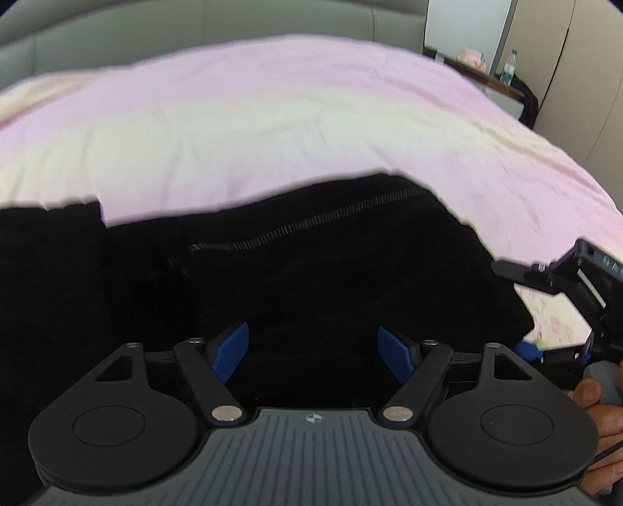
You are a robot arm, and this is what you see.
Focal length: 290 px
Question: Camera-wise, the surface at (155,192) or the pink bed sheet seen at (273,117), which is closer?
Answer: surface at (155,192)

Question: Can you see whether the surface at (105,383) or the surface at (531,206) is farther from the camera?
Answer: surface at (531,206)

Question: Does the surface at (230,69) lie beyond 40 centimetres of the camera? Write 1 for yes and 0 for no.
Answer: 1

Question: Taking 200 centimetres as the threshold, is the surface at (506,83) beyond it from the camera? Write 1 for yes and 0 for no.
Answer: 0

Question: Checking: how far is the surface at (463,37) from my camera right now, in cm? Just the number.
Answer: 124.3

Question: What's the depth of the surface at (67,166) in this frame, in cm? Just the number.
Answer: 30.3

